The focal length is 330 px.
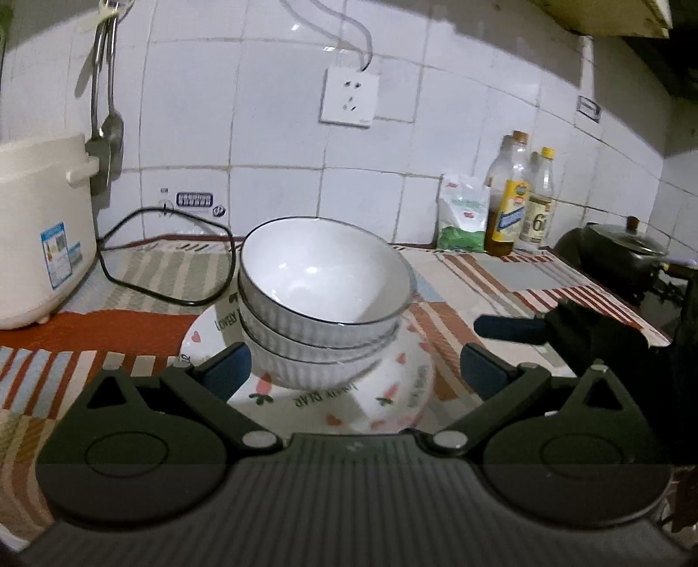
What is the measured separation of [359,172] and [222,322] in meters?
0.365

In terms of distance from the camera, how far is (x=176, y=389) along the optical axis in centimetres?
7.6

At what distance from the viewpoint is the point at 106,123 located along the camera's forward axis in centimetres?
36.0

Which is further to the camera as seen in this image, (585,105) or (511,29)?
(585,105)

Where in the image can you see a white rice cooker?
[39,236]

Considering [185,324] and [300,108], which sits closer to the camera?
[185,324]

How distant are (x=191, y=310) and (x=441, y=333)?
29.4 cm

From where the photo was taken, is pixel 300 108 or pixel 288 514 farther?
pixel 300 108

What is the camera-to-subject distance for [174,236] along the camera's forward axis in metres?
0.487

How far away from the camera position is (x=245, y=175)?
1.600ft

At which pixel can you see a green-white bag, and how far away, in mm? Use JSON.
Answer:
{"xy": [462, 213], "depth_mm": 599}

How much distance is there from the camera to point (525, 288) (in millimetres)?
508

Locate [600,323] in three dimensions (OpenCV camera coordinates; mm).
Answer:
(165, 36, 168)

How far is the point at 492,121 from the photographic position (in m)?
0.561

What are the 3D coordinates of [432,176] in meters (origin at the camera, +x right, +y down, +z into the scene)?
(0.151, -0.175, 0.584)

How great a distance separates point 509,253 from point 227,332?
1.963 ft

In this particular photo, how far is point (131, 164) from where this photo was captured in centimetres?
41.4

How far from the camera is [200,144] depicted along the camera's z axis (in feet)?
1.448

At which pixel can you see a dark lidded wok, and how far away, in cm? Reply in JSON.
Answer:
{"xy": [619, 257], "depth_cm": 56.6}

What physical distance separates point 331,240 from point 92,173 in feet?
1.176
